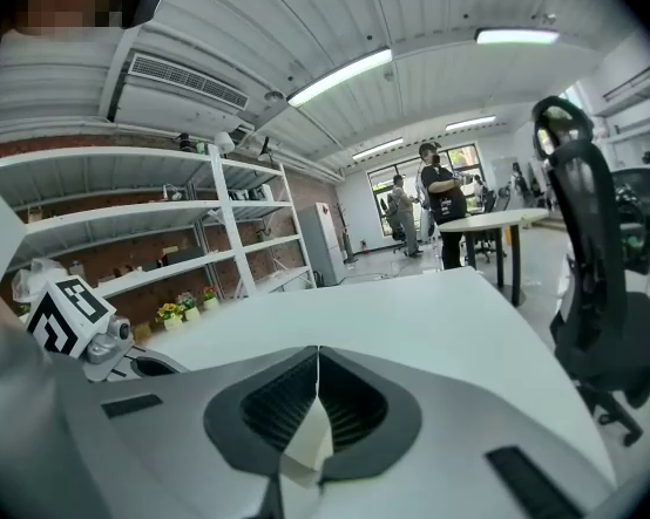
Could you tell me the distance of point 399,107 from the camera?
257.1 cm

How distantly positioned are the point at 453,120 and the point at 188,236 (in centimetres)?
545.8

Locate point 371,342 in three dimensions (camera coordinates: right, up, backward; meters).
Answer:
(0.071, -0.126, -0.249)

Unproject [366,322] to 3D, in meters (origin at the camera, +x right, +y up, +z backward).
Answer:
(0.076, -0.115, -0.309)

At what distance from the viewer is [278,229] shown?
117.24 inches

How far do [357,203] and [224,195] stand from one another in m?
4.723

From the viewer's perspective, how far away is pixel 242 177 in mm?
1873

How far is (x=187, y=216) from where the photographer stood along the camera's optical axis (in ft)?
4.117

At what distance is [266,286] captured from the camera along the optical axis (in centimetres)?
170.5

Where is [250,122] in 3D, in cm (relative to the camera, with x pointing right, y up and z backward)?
(-110.9, 209.3, -217.5)

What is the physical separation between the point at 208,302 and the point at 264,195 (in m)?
1.276

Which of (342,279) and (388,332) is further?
(342,279)

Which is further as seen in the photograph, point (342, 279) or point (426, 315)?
point (342, 279)

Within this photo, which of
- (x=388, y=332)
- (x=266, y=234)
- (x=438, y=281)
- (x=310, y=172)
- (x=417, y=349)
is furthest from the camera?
(x=310, y=172)

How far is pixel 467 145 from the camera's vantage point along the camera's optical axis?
3.650 m

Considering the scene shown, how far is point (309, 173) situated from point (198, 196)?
3011mm

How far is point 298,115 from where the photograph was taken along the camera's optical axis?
7.876 ft

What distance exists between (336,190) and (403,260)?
3.288 m

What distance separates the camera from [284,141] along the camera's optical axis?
3.068 meters

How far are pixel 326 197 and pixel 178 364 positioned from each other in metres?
5.193

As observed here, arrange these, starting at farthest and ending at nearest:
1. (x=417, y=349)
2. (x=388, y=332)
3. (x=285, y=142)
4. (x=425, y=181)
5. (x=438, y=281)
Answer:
1. (x=285, y=142)
2. (x=425, y=181)
3. (x=438, y=281)
4. (x=388, y=332)
5. (x=417, y=349)

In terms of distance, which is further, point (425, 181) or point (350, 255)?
point (350, 255)

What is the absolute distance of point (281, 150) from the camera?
2679mm
